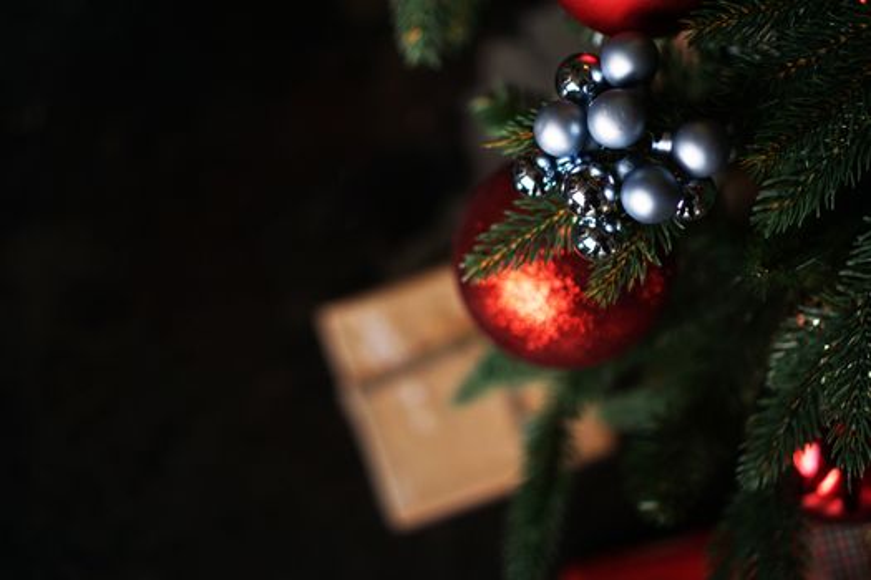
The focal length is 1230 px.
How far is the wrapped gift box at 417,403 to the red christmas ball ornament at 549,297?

about 43.7 cm

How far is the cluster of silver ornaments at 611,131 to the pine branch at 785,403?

about 12.4 cm

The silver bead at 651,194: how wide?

about 2.0 cm

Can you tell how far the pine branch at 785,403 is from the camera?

about 45.5 cm

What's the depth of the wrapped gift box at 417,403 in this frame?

about 88.2 cm

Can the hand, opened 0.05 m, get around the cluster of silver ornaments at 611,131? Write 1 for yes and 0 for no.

0

